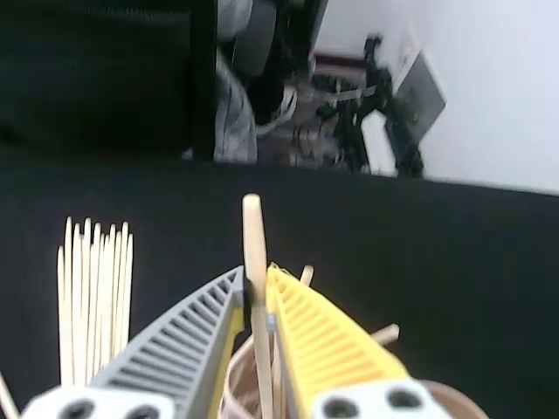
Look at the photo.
**Would you say the spot at <107, 208> sits under 200 mm away from the camera? Yes or no?**
No.

**If I drew a straight line from the spot at <22, 209> to the spot at <107, 208>, how long would it be? Give it in mm. Roughly is fine.**
86

**What distance separates the spot at <190, 198> from the camera? Give it in mm. Roughly is fine.**
469

**How far away from the viewer does the spot at <353, 259> sit? Give it in mm. Roughly is fine.**
463

